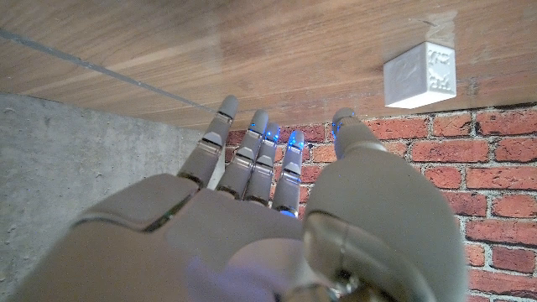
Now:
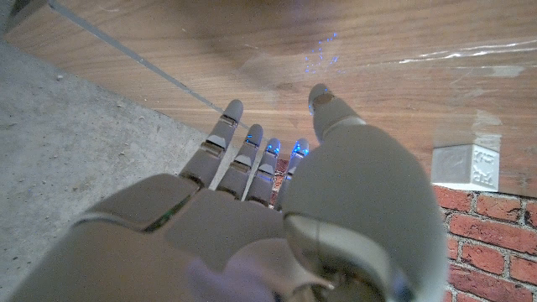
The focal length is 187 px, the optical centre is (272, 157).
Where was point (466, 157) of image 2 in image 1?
[420, 61]
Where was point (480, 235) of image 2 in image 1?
[439, 156]
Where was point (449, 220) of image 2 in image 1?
[410, 149]
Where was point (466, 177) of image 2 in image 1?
[422, 86]
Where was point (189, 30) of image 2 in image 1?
out of view
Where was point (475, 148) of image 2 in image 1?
[428, 46]
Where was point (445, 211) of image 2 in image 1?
[406, 142]
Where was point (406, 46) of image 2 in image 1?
out of view
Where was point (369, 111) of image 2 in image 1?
[289, 12]
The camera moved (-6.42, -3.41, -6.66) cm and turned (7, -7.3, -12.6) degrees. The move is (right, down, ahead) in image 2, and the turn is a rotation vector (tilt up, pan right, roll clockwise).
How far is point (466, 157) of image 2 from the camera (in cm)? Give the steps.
Same point in image 1: (420, 61)
Lens distortion: small, but non-square pixels can throw off triangulation
Depth: about 26.1 cm
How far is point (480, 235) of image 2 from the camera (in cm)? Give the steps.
Same point in image 1: (439, 156)
Lens distortion: small, but non-square pixels can throw off triangulation
Depth: about 53.4 cm
